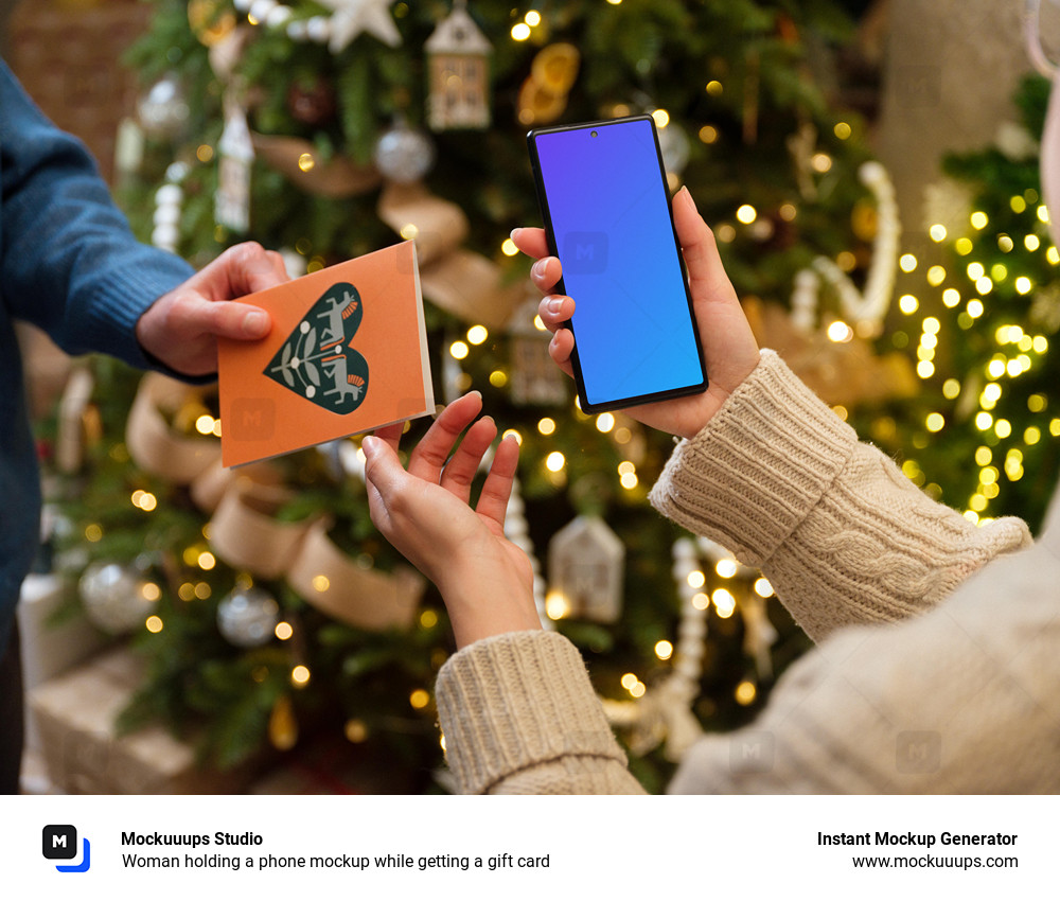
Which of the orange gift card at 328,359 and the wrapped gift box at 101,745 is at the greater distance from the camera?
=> the wrapped gift box
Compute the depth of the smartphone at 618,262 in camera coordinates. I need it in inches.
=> approx. 23.6 in
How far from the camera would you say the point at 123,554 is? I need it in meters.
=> approx. 1.084 m
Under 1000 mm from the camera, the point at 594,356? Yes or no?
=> yes
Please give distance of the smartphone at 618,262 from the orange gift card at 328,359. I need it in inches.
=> approx. 6.4 in
